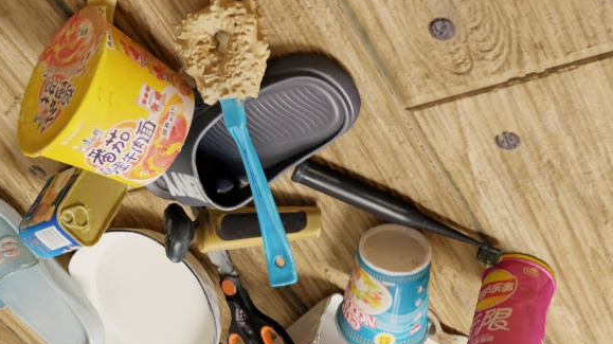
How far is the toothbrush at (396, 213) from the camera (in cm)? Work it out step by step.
Opposite edges: (296, 167), (501, 255)
True span parallel to the image plane ~ 21.0 cm
Span in the image = sqrt((501 - 296)**2 + (255 - 167)**2) = 223 px
Focal length ~ 970 px
Distance from the camera = focal length * true span / span in the image = 970 * 21.0 / 223 = 91.3 cm
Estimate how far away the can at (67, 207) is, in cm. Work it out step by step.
Opposite edges: (96, 174), (43, 257)
True span parallel to the image plane ~ 10.5 cm
Span in the image = sqrt((96 - 43)**2 + (257 - 174)**2) = 98 px
Distance from the camera = focal length * true span / span in the image = 970 * 10.5 / 98 = 103.9 cm
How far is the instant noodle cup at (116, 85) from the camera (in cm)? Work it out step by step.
Opposite edges: (30, 76), (190, 125)
True span parallel to the image plane ~ 14.8 cm
Span in the image = sqrt((190 - 30)**2 + (125 - 76)**2) = 167 px
Distance from the camera = focal length * true span / span in the image = 970 * 14.8 / 167 = 86.0 cm
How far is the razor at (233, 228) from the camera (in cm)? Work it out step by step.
Opposite edges: (163, 232), (320, 232)
True span parallel to the image plane ~ 15.8 cm
Span in the image = 320 - 163 = 157 px
Distance from the camera = focal length * true span / span in the image = 970 * 15.8 / 157 = 97.6 cm
